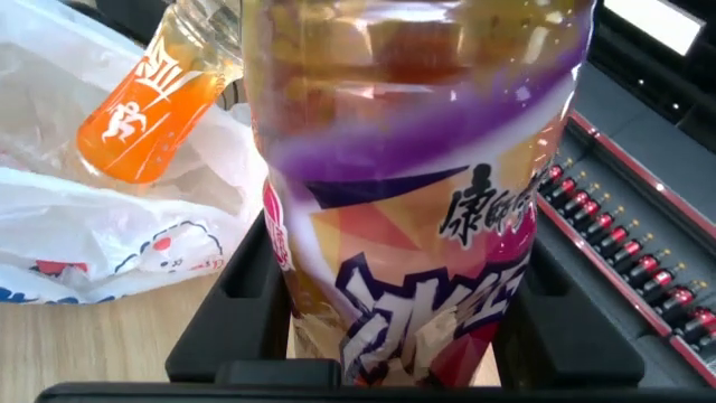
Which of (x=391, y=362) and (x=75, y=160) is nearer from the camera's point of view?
(x=391, y=362)

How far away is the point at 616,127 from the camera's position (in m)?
2.093

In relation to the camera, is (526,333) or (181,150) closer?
(526,333)

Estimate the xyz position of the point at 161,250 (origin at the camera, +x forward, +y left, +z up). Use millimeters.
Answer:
(226, 120, -30)

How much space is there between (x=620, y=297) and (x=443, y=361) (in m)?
2.004

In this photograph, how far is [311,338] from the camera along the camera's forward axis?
88 millimetres

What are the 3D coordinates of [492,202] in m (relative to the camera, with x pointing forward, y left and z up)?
(0.064, -0.024, 0.000)

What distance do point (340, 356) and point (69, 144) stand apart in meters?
0.319

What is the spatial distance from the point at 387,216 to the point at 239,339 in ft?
0.119

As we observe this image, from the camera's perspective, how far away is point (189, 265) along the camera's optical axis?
0.244m

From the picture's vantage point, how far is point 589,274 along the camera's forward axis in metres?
1.734

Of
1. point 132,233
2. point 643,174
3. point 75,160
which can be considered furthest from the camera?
point 643,174

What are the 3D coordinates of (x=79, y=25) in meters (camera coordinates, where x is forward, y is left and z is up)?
(0.286, 0.218, 0.141)

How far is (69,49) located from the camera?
283mm

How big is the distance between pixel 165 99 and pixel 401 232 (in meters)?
0.260

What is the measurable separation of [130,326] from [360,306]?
0.230 m

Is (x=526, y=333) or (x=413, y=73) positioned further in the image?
(x=526, y=333)

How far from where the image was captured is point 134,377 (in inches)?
8.62

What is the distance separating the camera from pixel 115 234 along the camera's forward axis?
207mm

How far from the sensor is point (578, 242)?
1.619 meters

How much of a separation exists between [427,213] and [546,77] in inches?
1.12

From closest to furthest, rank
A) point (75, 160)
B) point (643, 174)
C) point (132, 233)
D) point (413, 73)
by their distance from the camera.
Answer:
point (413, 73), point (132, 233), point (75, 160), point (643, 174)

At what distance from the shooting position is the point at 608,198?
1783mm
